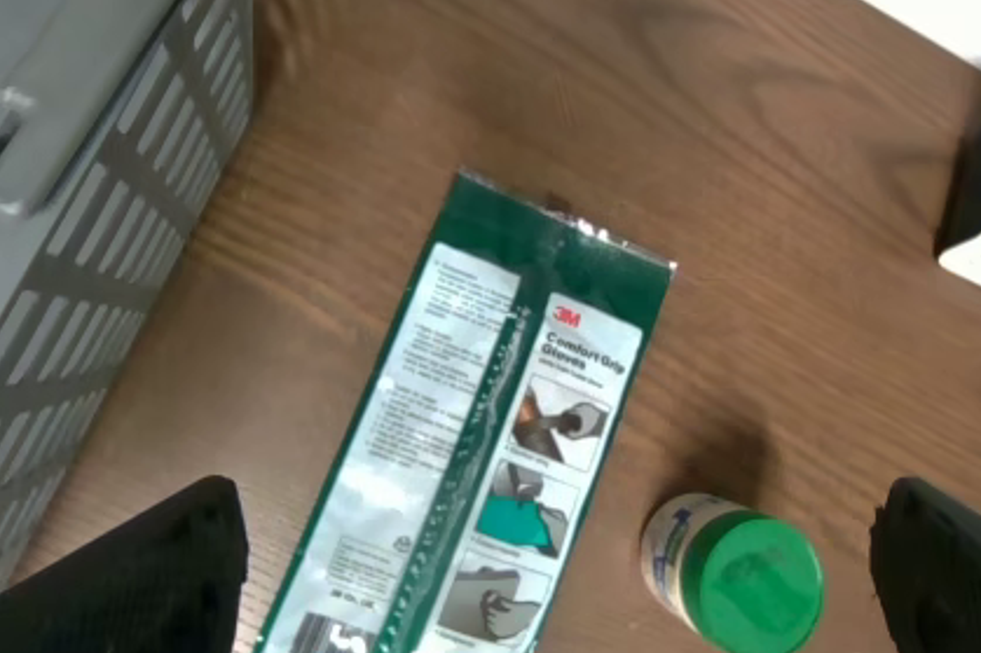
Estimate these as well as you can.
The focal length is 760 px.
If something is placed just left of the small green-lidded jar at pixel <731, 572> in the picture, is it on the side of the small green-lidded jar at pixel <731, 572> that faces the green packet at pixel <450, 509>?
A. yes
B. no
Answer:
A. yes
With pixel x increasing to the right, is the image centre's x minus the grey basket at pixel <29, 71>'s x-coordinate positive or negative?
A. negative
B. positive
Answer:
B. positive
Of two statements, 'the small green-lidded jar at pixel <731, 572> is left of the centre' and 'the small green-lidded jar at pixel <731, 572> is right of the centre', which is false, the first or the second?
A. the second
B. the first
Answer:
B. the first
